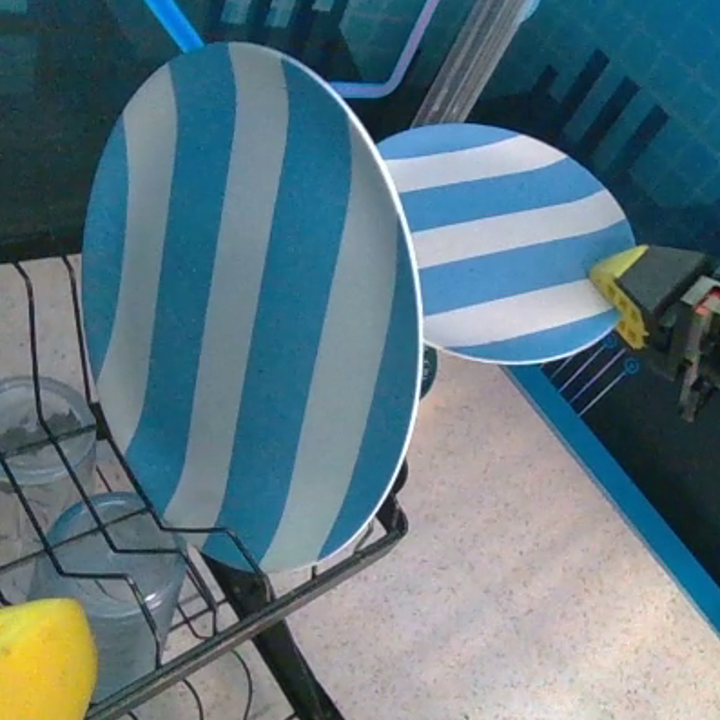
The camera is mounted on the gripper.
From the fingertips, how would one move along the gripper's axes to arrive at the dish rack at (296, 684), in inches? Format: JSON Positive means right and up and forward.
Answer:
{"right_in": -3.6, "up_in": -11.8, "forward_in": 9.5}
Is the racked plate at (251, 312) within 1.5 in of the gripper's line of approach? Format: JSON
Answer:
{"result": false}
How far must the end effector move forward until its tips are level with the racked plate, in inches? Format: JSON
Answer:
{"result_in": 7.3}
